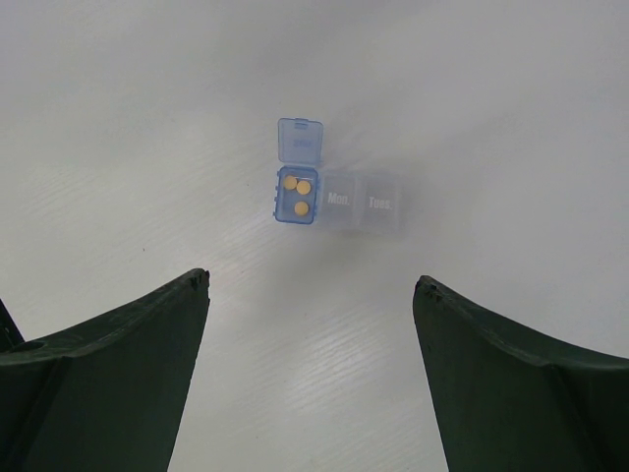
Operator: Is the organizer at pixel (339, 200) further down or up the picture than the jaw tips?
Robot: Up
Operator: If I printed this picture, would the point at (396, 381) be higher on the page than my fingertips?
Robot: No
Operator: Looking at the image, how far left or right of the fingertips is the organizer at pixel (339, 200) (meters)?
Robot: Right 0.02 m
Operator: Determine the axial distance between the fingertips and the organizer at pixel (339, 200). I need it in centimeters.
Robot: 11 cm
